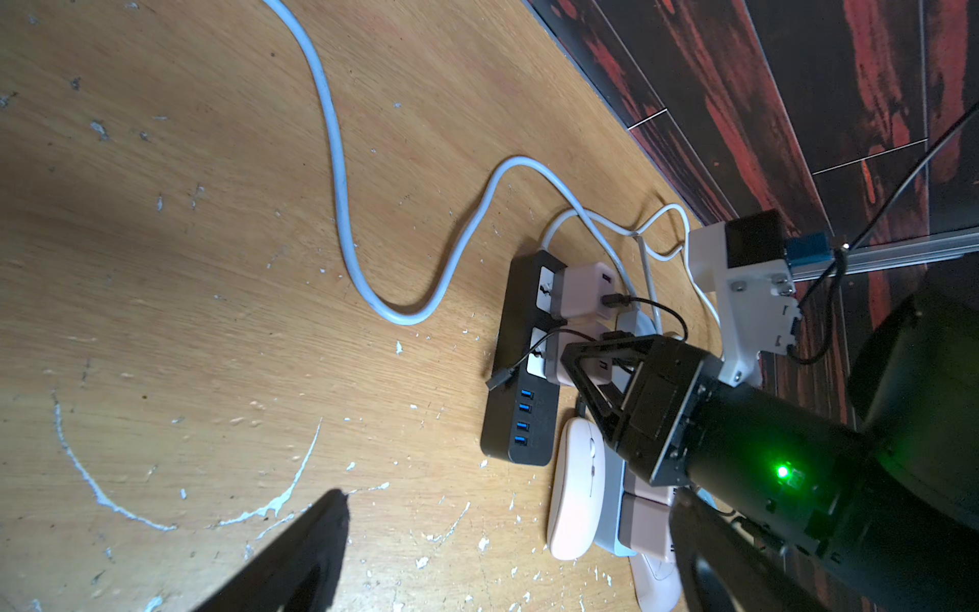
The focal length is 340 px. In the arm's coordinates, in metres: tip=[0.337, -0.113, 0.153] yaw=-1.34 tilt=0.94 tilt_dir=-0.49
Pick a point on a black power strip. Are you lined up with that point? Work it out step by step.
Black power strip: at (521, 402)
Spot straight below the gripper: (335, 438)
Error right in the image ~ 0.121 m
Error up in the image ~ 0.015 m
Image right, in the arm's axes = (cos(yaw), sin(yaw)) = (cos(-1.34), sin(-1.34)) = (0.229, -0.973)
Image up, in the arm's axes = (-sin(yaw), cos(yaw)) = (0.973, 0.229)
Move = error right * image right + error up * image up = 0.121 * (0.229, -0.973) + 0.015 * (0.973, 0.229) = (0.042, -0.114) m
Target = tip + move = (0.337, -0.113) + (0.042, -0.114) = (0.379, -0.227) m
Length of the move = sqrt(0.042**2 + (-0.114)**2) = 0.121 m
Lined up (within 0.02 m)? 0.121 >= 0.02, so no
